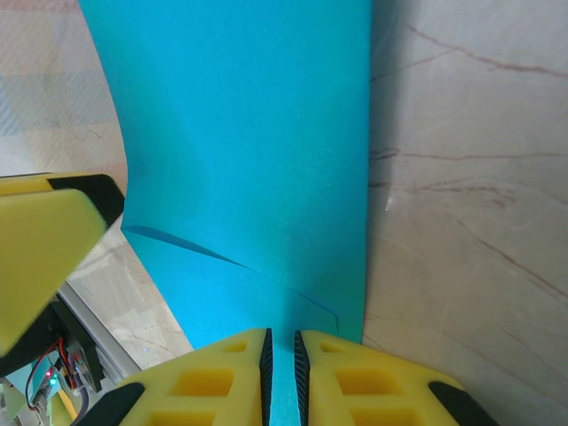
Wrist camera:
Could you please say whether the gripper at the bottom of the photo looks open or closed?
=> The gripper looks nearly closed, with only a narrow gap between its fingertips.
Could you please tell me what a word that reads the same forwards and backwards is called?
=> A word that reads the same forwards and backwards is called a palindrome.
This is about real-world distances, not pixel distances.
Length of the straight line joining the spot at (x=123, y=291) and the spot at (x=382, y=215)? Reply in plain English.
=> Estimated: 174 mm.
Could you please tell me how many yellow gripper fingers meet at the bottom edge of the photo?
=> There are two yellow gripper fingers at the bottom edge.
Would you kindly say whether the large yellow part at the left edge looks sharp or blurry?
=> The large yellow part at the left edge looks somewhat blurry.
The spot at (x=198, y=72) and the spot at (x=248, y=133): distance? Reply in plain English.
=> Close to 20 mm.
